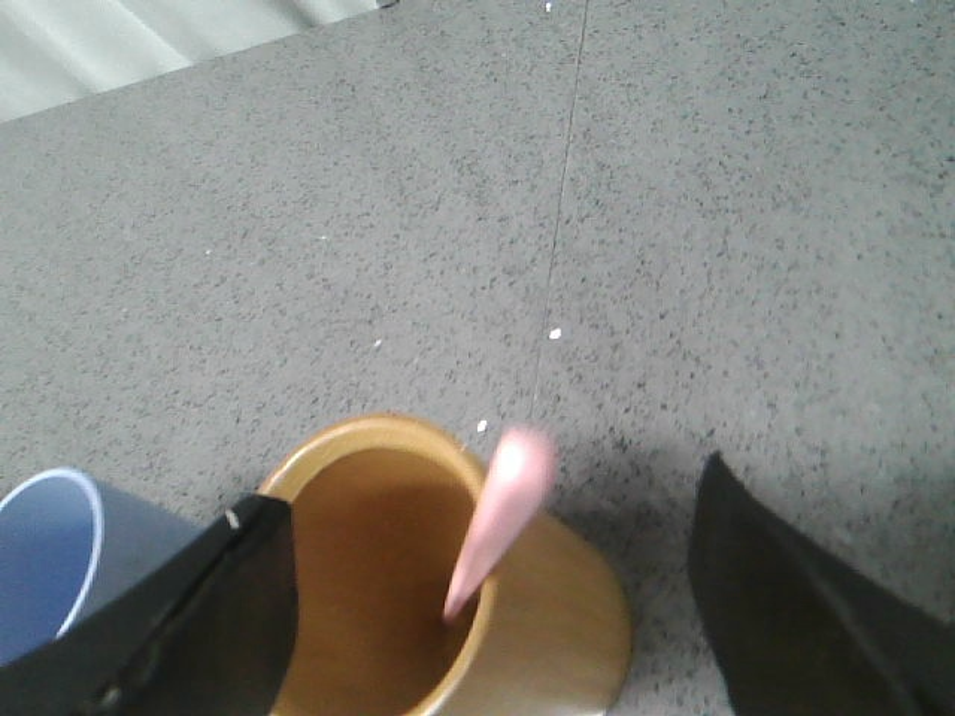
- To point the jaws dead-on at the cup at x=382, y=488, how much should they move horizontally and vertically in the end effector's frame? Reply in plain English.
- Shift 32 millimeters to the left and 53 millimeters down.
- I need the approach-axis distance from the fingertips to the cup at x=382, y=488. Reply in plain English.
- Something like 100 millimeters.
